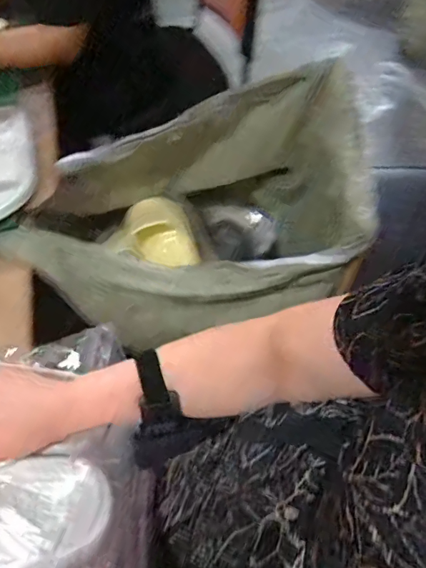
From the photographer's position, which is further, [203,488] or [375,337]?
[203,488]

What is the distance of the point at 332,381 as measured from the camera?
399 mm

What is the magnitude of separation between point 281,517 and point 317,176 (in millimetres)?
700

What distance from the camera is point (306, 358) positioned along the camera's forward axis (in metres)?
0.399

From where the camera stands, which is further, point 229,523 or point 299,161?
point 299,161

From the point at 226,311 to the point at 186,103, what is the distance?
106.3 cm

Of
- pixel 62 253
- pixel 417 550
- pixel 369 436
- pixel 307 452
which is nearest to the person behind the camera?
pixel 417 550

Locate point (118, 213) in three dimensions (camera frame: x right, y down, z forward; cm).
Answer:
(-19.8, -14.9, 92.0)

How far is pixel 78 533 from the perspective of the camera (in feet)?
1.267

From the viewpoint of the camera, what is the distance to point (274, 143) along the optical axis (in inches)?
36.64

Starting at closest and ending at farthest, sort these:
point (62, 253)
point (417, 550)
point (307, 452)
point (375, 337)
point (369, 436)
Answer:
point (417, 550) → point (369, 436) → point (375, 337) → point (307, 452) → point (62, 253)

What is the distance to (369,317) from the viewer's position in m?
0.322

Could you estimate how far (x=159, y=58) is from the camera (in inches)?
55.21

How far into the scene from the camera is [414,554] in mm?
244

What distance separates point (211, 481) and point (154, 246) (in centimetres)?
46.0

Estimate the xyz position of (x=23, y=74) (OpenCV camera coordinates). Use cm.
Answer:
(-43.6, -48.3, 96.9)

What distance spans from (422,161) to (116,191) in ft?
5.219

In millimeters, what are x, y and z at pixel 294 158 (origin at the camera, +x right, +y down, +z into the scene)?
(174, -271, 941)

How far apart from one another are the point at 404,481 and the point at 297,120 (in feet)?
2.417

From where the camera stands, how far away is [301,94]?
795 mm

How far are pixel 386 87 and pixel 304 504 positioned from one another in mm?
2361

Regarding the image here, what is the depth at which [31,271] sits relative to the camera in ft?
1.910

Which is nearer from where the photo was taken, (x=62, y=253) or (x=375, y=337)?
(x=375, y=337)
